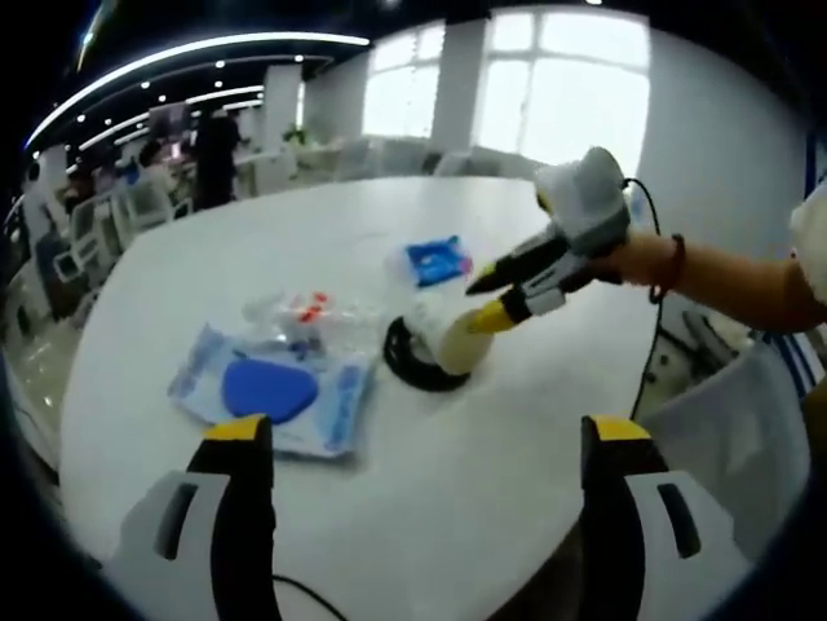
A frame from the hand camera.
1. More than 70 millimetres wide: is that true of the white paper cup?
No
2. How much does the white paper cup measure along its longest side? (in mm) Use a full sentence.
Based on the photo, the length of the white paper cup is estimated at 97 millimetres.
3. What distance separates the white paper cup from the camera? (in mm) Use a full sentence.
In camera coordinates, the white paper cup has a depth of 259 millimetres.
